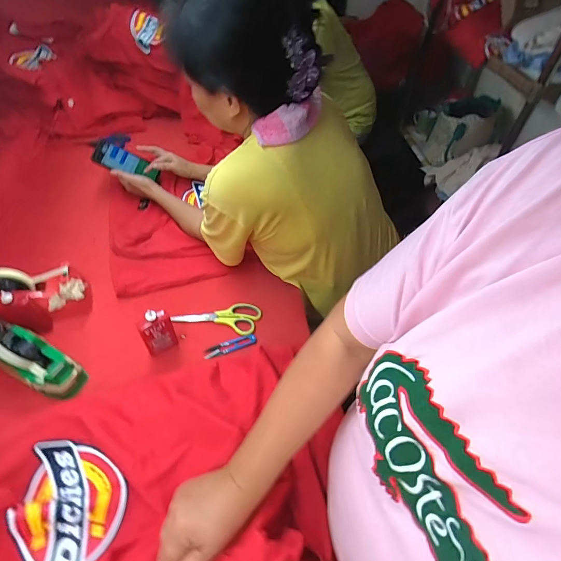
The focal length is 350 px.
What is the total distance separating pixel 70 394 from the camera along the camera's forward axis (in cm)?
60.8

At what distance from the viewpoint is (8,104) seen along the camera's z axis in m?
1.066

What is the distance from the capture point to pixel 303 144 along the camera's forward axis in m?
0.593

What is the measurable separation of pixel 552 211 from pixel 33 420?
0.663 metres

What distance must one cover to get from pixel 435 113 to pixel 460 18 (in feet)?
1.218

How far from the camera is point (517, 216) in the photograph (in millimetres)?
208

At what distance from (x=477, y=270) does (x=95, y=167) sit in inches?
41.93

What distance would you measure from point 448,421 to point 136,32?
4.459 feet

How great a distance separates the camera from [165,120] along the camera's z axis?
3.951 feet

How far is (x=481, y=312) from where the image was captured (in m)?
0.219

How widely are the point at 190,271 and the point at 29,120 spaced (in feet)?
2.619

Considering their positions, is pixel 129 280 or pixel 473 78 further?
pixel 473 78

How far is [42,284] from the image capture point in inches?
26.56

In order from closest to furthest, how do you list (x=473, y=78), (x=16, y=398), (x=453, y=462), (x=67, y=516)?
(x=453, y=462)
(x=67, y=516)
(x=16, y=398)
(x=473, y=78)

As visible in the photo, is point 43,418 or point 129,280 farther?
point 129,280

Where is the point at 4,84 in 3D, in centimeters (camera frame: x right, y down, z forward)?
(-80.9, -57.3, 101.3)

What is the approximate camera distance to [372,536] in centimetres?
31.1

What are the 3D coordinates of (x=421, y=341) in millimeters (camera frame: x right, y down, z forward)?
(105, 46, 258)

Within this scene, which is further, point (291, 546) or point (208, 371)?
point (208, 371)

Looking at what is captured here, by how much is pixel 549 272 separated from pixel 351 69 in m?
1.302

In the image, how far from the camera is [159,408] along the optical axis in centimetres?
55.9

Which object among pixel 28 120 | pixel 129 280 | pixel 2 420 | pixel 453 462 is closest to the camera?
pixel 453 462

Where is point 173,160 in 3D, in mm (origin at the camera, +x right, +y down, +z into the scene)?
(-291, -326, 939)
